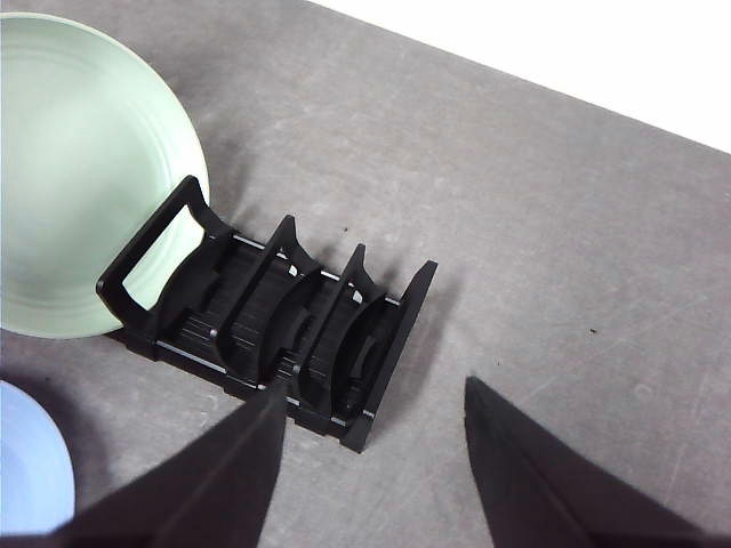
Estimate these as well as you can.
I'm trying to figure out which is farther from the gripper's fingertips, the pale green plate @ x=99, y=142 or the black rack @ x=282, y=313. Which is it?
the pale green plate
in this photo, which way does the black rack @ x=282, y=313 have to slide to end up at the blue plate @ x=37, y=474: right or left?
left
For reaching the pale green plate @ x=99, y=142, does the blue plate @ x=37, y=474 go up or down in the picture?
up
